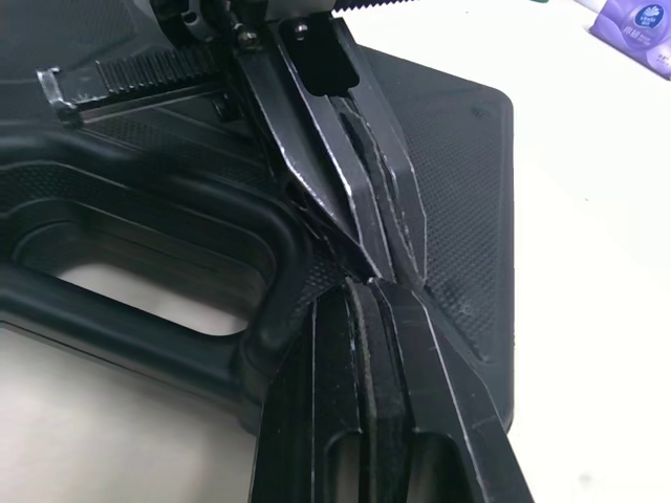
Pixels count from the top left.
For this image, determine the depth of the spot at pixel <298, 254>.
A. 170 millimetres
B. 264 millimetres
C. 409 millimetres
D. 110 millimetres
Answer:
D
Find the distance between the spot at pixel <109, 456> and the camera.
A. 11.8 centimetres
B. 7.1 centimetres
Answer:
A
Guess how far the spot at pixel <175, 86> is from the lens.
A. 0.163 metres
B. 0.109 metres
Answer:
B
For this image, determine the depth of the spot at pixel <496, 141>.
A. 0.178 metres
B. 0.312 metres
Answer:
A
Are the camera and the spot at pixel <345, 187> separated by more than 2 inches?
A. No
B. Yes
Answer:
B
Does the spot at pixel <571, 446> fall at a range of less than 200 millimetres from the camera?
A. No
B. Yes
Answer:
B
